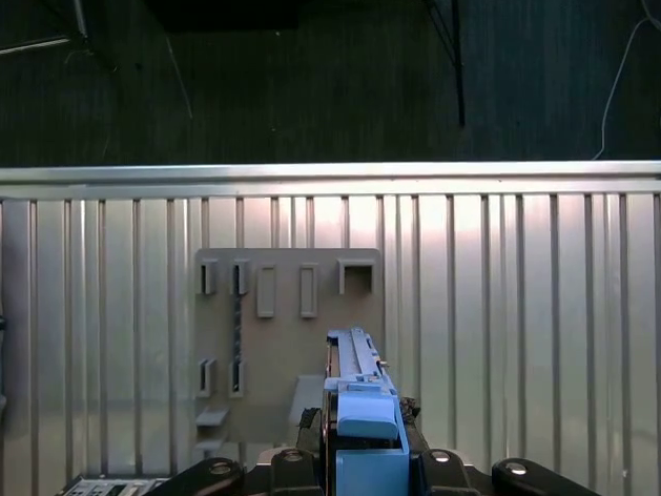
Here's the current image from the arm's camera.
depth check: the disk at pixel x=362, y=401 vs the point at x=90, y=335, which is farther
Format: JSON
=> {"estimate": "point at x=90, y=335"}
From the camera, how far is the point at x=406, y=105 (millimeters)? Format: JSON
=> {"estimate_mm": 1296}
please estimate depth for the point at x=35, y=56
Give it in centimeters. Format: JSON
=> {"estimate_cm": 131.2}
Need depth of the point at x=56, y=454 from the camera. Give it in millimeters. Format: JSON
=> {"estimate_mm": 465}
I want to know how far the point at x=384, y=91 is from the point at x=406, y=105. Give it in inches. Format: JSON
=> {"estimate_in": 3.2}
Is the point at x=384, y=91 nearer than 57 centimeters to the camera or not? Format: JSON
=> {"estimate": false}
